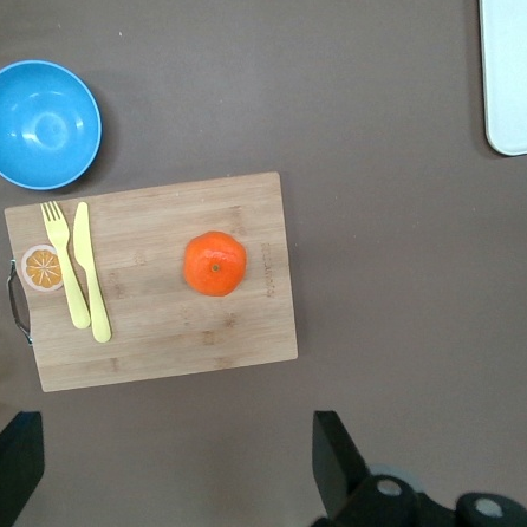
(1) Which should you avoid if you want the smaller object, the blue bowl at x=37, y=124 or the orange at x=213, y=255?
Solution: the blue bowl
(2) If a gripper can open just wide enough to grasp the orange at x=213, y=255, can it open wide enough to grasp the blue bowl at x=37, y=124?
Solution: no
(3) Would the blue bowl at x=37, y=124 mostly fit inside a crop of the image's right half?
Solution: no
